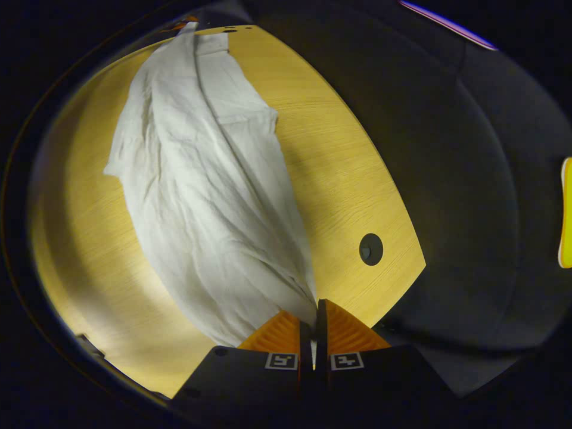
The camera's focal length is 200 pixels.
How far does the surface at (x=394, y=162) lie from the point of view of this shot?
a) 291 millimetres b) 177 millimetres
a)
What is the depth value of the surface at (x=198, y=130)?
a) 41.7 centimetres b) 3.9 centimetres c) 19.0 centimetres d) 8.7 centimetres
c)
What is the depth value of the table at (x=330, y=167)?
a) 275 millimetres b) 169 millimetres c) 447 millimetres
a)
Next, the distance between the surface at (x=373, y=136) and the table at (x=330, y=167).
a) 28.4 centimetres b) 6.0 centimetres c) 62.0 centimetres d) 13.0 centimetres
d)
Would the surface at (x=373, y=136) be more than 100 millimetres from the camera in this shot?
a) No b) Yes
b)
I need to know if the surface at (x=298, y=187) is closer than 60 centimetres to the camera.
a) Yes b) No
a)
